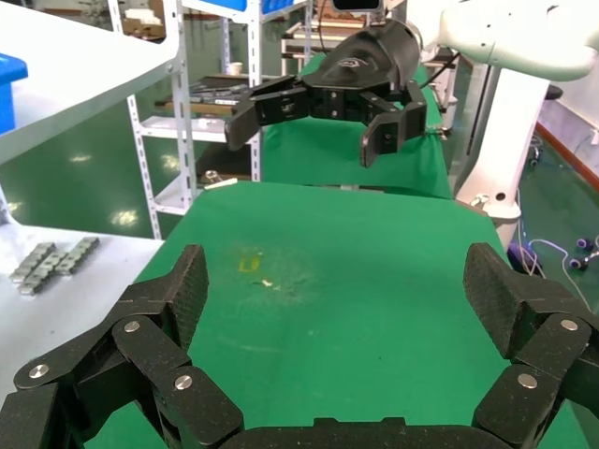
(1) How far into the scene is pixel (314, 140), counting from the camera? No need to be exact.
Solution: 1330 mm
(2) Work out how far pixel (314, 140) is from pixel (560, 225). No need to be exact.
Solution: 1897 mm
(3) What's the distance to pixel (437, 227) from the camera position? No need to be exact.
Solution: 765 mm
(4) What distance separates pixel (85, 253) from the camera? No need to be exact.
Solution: 865 mm
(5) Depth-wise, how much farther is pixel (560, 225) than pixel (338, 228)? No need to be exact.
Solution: 1671 mm
